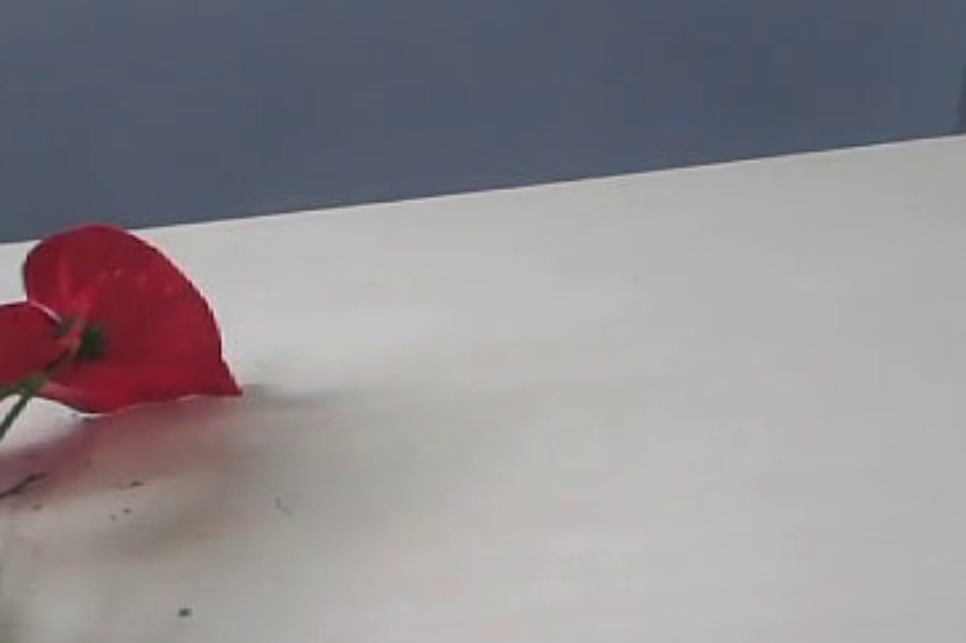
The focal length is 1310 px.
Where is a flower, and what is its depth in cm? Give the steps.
Position in the image: (140, 326)
Endpoints: (112, 227), (143, 401)
Size in the image = sqrt((143 - 112)^2 + (401 - 227)^2) = 177 px
True size ≈ 6.8 cm
Distance = focal length * true size / size in the image = 1310 * 6.8 / 177 = 50.3 cm
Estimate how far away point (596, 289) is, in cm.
57.9
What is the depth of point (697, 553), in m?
0.42
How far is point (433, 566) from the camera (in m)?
0.43
